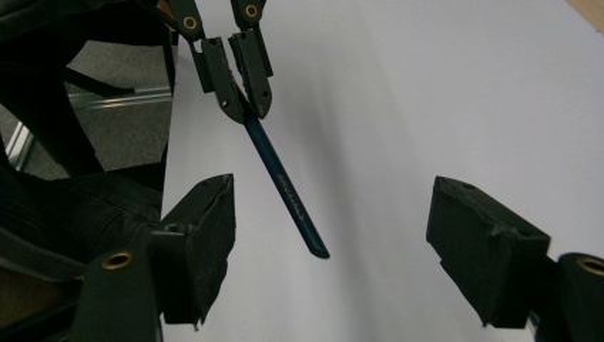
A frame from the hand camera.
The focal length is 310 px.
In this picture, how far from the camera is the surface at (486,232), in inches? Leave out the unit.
2.8
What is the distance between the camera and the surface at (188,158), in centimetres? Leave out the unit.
28.9
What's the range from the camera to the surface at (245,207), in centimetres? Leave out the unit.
26.1
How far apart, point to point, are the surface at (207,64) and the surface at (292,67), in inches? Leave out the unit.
8.8
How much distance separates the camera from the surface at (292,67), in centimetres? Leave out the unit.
35.1
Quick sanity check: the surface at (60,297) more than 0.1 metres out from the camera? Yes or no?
Yes.
